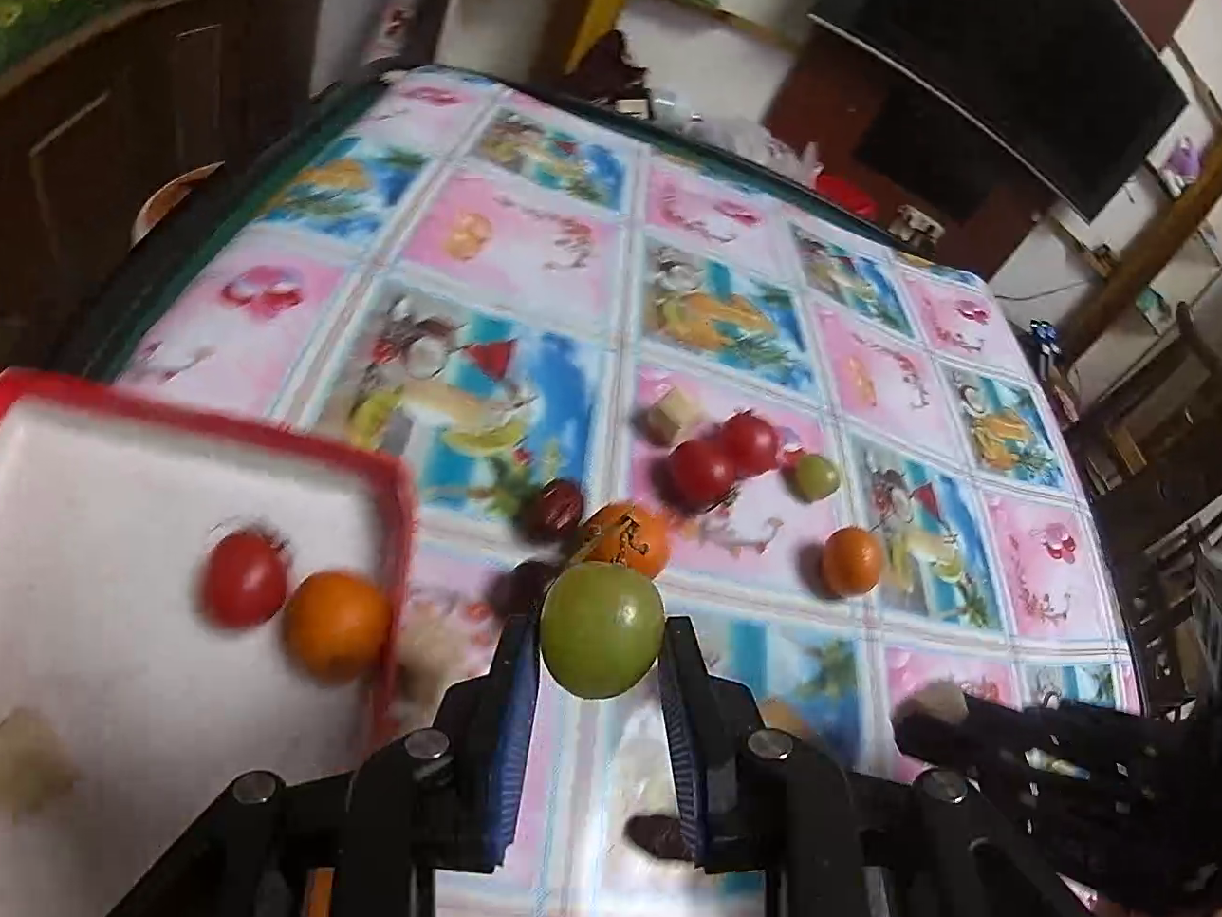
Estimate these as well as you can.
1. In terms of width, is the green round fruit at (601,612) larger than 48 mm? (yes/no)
No
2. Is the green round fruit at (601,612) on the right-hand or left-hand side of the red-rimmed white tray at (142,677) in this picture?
Right
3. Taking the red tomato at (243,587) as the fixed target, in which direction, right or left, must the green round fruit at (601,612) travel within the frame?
Left
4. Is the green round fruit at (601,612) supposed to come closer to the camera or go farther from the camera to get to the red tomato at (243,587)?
Farther
